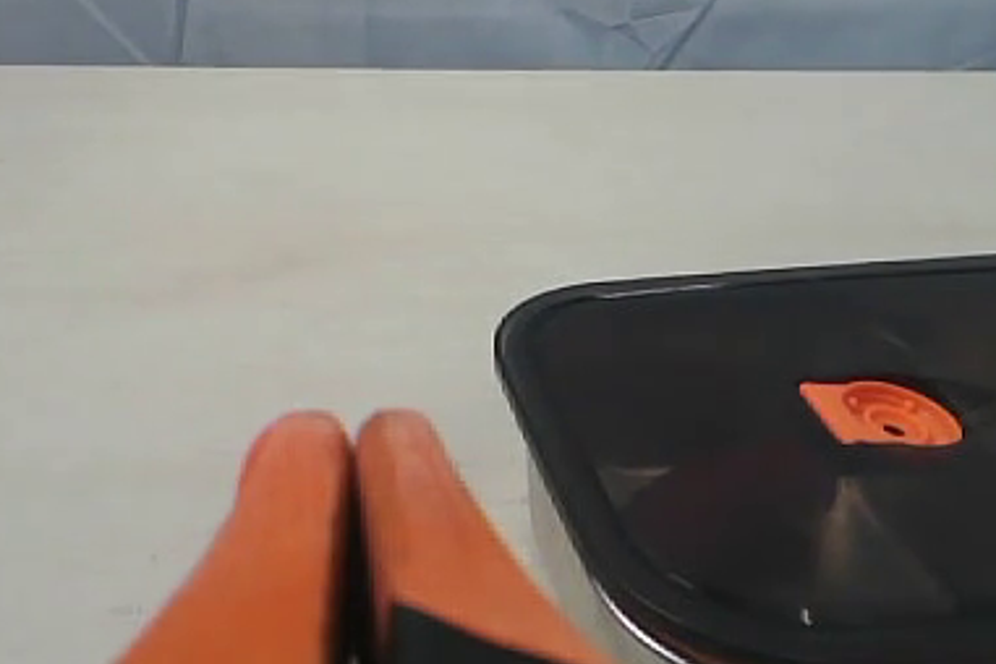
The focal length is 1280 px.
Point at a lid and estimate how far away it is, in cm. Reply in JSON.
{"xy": [858, 471], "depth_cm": 29.9}
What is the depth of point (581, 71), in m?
0.695
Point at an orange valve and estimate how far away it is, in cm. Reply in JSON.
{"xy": [866, 411], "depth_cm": 32.0}
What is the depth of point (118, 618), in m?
0.360
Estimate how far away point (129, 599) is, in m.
0.365
